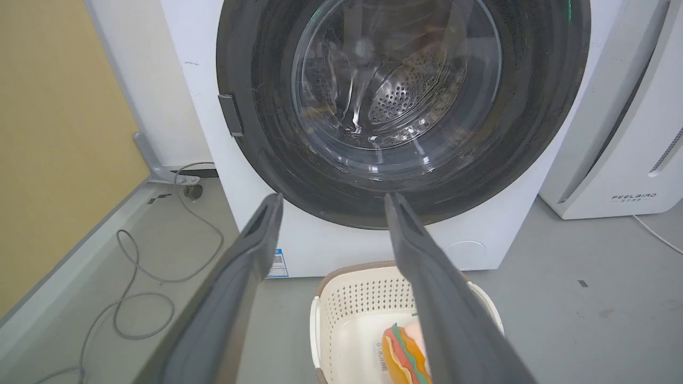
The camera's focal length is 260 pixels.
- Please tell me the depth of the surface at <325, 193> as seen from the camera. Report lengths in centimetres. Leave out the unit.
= 44.7
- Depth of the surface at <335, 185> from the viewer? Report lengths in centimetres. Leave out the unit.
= 44.6
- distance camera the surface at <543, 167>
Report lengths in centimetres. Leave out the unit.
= 45.8
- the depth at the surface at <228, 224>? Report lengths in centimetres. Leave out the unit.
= 86.0
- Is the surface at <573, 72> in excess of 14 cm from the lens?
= Yes
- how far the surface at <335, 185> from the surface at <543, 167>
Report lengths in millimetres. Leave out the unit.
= 378
